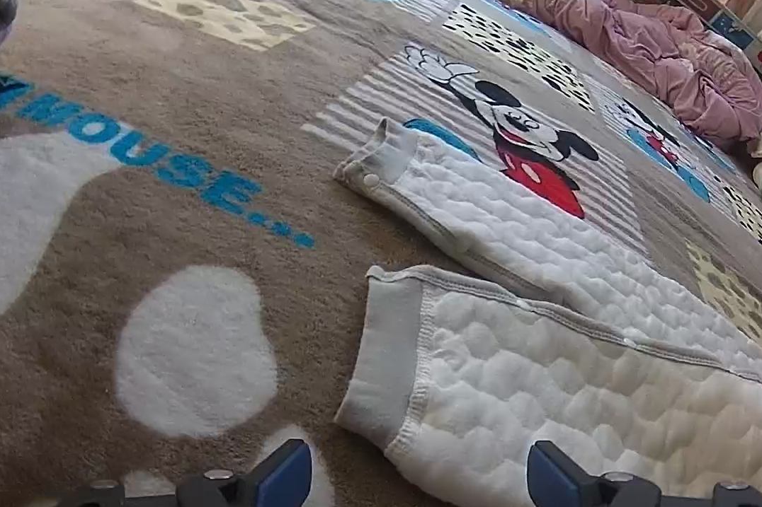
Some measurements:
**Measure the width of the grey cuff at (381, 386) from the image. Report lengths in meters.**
0.024

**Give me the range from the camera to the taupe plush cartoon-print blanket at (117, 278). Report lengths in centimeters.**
18.6

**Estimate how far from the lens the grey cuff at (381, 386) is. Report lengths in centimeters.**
20.2

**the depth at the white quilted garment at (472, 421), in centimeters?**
21.0

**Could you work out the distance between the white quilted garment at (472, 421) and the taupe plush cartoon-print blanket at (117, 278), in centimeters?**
15.5

